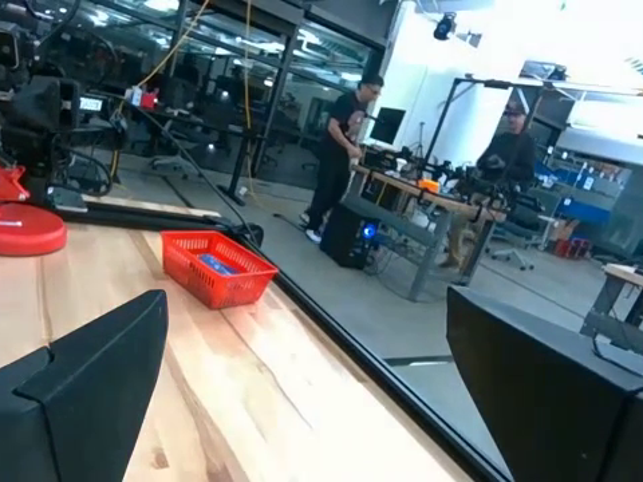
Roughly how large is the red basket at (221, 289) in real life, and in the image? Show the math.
Real size ≈ 16.9 cm
Edges: (161, 236), (258, 297)
Apparent size = √((258 − 161)² + (297 − 236)²) = 115 px
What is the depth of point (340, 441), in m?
0.408
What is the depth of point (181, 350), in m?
0.476
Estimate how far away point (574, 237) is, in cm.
495.6
